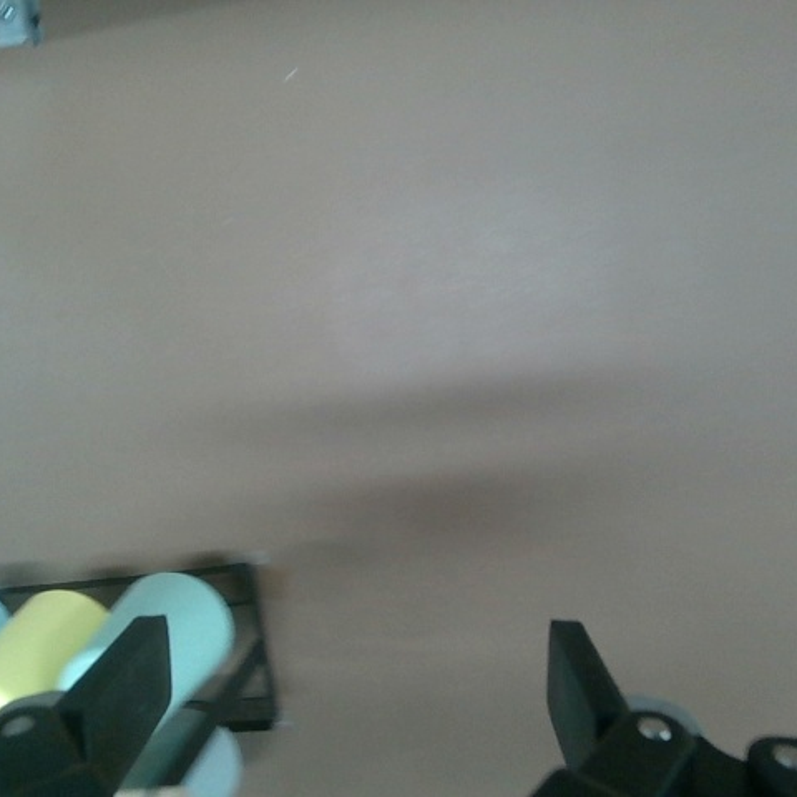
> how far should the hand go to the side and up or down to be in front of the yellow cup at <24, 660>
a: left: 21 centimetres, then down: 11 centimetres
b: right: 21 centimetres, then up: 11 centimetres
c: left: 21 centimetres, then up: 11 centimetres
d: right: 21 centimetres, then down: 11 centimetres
a
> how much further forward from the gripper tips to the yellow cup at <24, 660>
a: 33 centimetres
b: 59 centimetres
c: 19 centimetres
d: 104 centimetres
c
